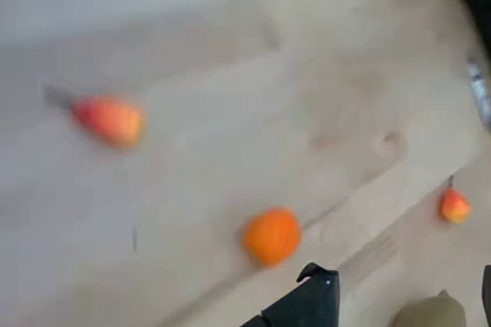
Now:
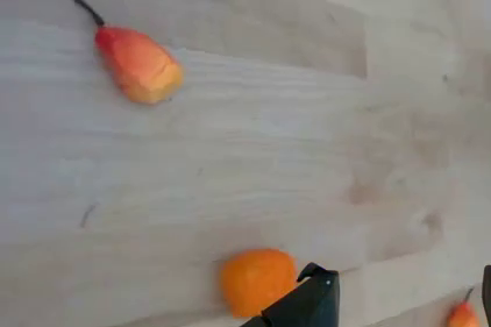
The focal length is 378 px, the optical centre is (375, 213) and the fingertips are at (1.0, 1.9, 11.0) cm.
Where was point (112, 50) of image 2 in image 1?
[92, 122]
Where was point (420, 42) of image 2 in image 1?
out of view
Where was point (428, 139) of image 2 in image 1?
[359, 71]
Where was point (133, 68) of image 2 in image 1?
[112, 128]
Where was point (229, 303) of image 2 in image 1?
[258, 257]
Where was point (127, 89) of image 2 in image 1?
[114, 143]
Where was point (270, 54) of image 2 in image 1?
[200, 65]
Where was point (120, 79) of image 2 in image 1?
[107, 139]
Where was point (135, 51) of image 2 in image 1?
[108, 116]
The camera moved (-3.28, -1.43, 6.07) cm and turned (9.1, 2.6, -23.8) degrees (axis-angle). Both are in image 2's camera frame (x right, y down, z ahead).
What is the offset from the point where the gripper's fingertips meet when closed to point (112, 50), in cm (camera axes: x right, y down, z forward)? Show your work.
Match in image 1: (92, 122)
Lens distortion: small, but there's too little parallax to triangulate reliably
Depth by eye ≈ 16.8 cm
Right of the camera = (x − centre x) × depth ÷ focal length = (112 − 375) × 16.8 ÷ 378 = -11.7 cm
Down from the camera = (y − centre y) × depth ÷ focal length = (50 − 213) × 16.8 ÷ 378 = -7.2 cm
Offset = (right, down, depth) − fingertips = (-11.7, -7.2, 16.8) − (1.0, 1.9, 11.0) = (-12.7, -9.1, 5.8) cm
If I closed now, would that point be between the fingertips? no
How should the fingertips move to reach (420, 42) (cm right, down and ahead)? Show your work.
Match in image 1: out of view, so can't triangulate
Depth by eye ≈ 32.0 cm
Right of the camera ≈ 3.9 cm
Down from the camera ≈ -14.6 cm
Offset = (right, down, depth) − fingertips = (3.9, -14.6, 32.0) − (1.0, 1.9, 11.0) = (2.9, -16.5, 21.0) cm
If I closed now, would that point be between the fingertips? no
